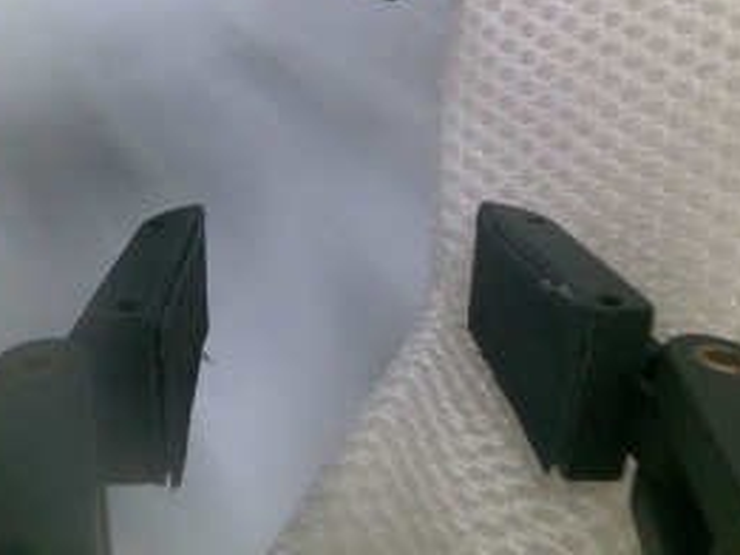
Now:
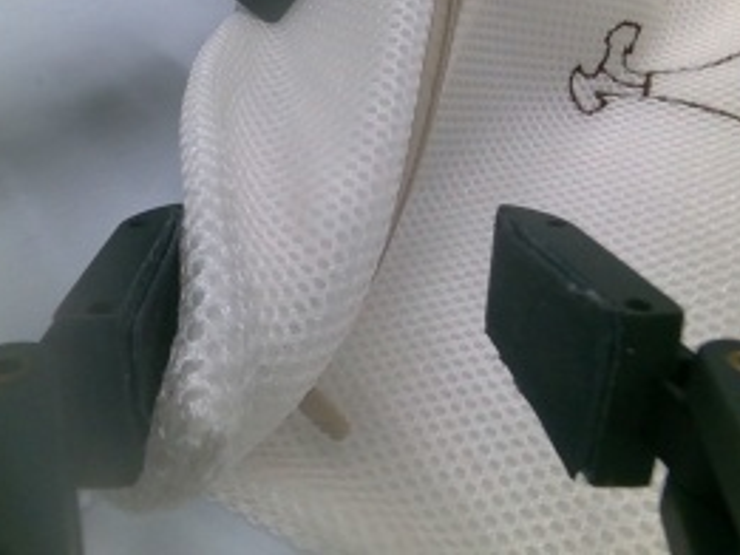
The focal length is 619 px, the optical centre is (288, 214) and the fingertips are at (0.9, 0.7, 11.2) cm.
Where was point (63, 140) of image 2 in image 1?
[88, 129]
